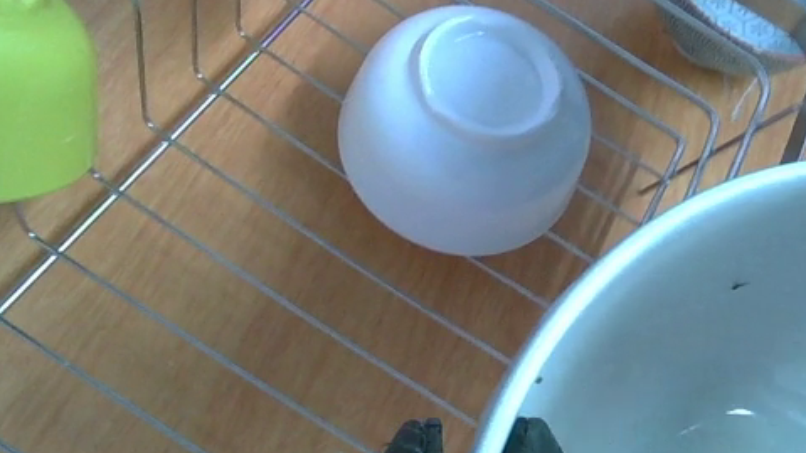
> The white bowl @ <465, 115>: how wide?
Approximately 9.9 centimetres.
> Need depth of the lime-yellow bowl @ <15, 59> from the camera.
The depth is 18.9 centimetres.
